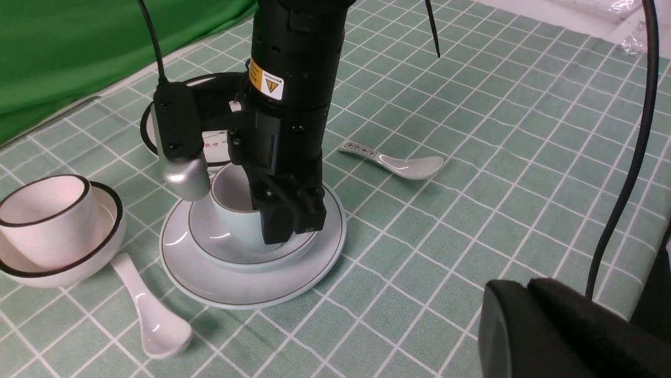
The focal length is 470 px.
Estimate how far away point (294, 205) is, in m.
0.33
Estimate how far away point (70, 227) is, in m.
0.40
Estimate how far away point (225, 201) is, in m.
0.41
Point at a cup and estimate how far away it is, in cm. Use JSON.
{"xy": [50, 238], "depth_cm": 39.2}
